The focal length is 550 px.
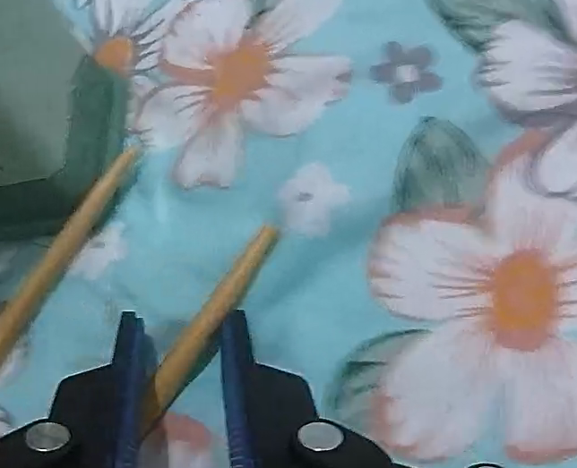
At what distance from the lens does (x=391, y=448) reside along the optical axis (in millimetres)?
105

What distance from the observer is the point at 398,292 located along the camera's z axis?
0.118 m

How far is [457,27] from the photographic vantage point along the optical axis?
13.9cm

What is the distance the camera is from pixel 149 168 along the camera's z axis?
0.476ft

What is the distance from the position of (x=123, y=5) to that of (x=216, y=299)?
115 mm

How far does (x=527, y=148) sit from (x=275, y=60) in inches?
2.83

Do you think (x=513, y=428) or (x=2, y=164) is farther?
(x=2, y=164)

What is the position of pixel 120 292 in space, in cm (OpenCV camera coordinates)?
(-4.1, 1.5, 13.1)

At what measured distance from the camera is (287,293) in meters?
0.123

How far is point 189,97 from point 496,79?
0.085 meters

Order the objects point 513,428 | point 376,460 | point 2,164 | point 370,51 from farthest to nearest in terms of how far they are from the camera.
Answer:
point 370,51 → point 2,164 → point 513,428 → point 376,460

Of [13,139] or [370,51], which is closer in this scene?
[13,139]

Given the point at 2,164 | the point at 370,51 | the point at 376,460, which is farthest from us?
the point at 370,51

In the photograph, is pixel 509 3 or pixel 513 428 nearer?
pixel 513 428

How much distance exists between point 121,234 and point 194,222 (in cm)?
2.0

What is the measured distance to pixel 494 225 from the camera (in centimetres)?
11.9

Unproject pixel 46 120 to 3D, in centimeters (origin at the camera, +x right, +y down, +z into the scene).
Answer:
(-5.9, -2.8, 12.4)

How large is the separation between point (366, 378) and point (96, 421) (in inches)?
2.18

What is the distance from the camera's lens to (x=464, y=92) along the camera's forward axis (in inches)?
5.21

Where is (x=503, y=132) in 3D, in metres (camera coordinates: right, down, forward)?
(0.053, -0.023, 0.126)

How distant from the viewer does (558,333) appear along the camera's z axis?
0.106 meters

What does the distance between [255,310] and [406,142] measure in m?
0.054

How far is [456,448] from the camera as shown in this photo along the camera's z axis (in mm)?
102
